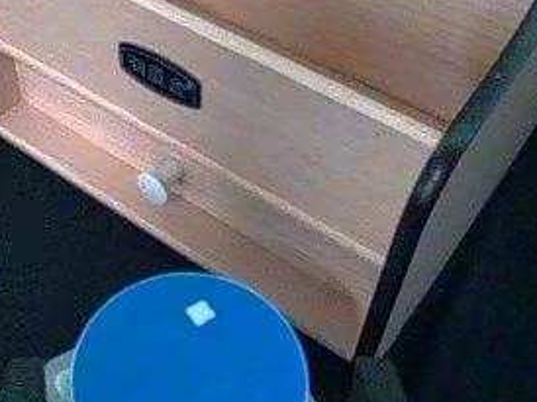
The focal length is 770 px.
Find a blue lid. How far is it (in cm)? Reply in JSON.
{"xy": [189, 363], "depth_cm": 17.4}
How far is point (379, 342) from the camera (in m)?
0.208
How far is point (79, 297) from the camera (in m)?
0.252
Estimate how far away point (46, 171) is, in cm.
29.0
